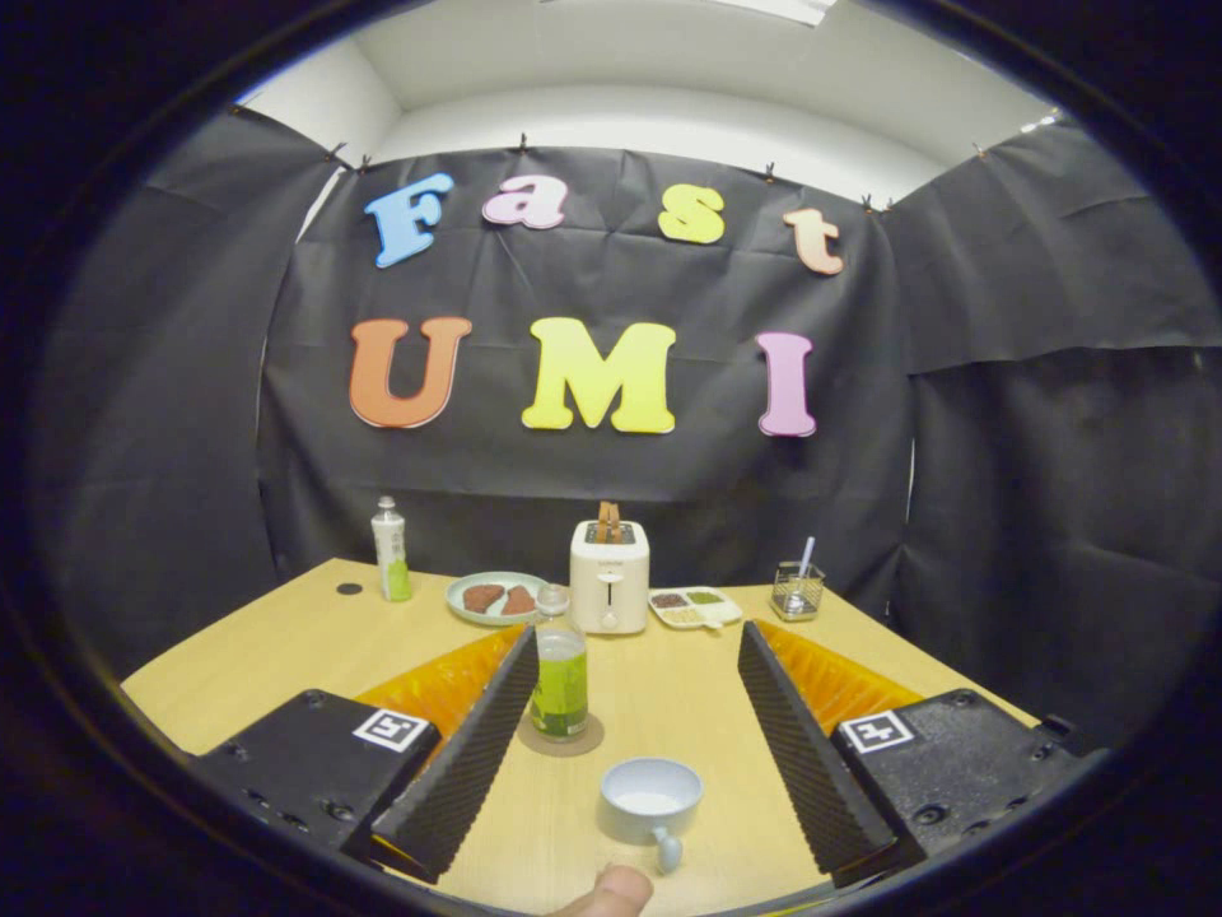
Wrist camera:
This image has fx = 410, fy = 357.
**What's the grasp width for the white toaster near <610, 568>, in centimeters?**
11.9 centimeters

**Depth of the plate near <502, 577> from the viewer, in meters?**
0.792 meters

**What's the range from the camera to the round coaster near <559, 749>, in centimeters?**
31.7 centimeters

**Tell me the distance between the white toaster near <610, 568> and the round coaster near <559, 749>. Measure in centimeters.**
32.2 centimeters

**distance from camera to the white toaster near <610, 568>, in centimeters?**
59.3 centimeters

